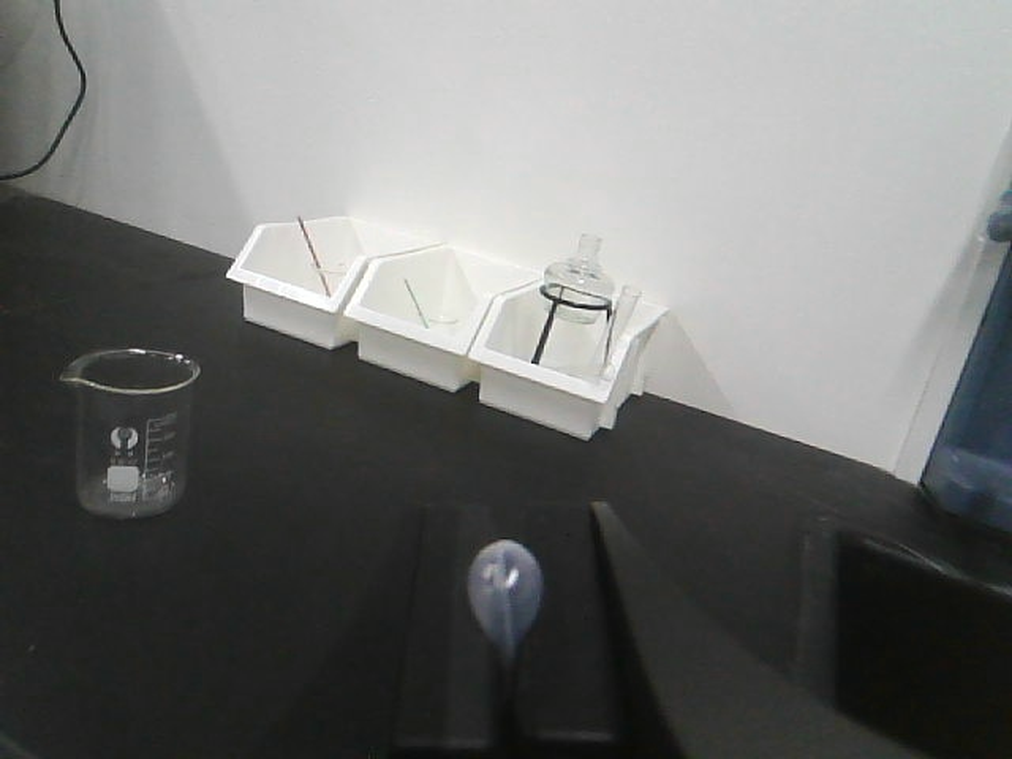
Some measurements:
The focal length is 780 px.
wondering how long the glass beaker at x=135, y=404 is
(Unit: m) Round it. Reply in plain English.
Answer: The longest visible dimension of the glass beaker at x=135, y=404 is 0.12 meters.
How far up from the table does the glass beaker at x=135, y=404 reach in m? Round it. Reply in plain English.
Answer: The glass beaker at x=135, y=404 rises 0.10 meters from the table.
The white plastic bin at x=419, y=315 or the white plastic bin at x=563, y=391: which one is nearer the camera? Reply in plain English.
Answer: From the camera's viewpoint, the closer of the white plastic bin at x=419, y=315 and the white plastic bin at x=563, y=391 is the white plastic bin at x=563, y=391.
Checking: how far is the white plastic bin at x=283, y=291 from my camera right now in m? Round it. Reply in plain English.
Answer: Relative to the camera, the white plastic bin at x=283, y=291 sits at a depth of 0.90 meters.
